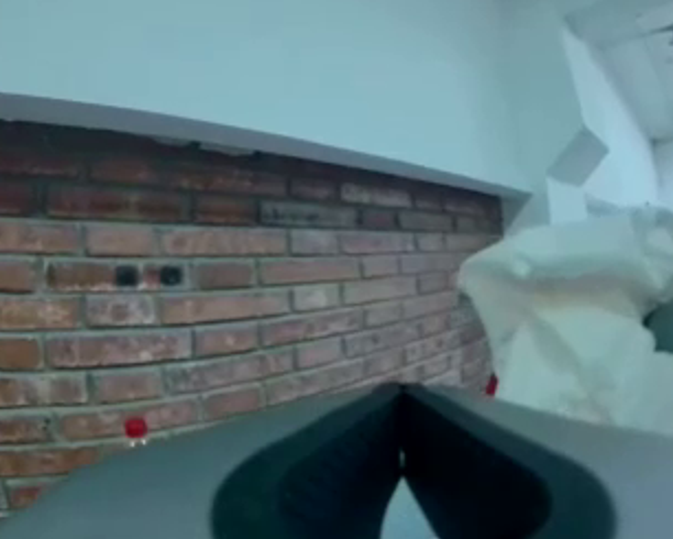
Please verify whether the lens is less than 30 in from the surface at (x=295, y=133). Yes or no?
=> yes
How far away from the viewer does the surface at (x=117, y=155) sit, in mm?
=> The camera is 498 mm from the surface at (x=117, y=155).
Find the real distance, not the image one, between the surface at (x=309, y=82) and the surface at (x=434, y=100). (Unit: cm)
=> approx 35.8 cm
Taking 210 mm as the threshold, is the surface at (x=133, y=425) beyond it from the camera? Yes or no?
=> yes
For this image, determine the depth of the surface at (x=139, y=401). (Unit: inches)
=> Roughly 20.5 in from the viewpoint.
